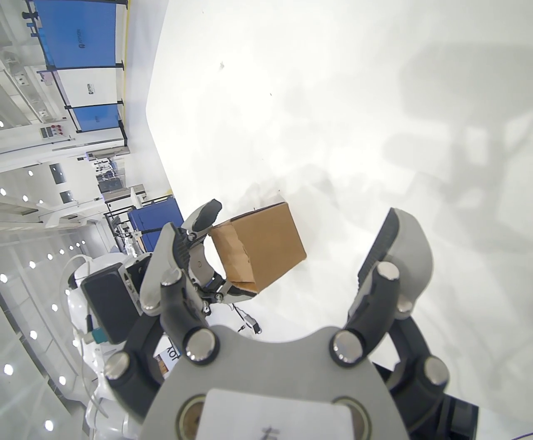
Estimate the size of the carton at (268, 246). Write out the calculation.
Physical span: about 10.6 cm
Edge pixels: (223, 265), (298, 234)
Span in the image = sqrt((298 - 223)^2 + (265 - 234)^2) = 81 px
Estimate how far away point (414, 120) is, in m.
0.132
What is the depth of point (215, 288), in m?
0.267
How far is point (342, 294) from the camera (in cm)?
23.6
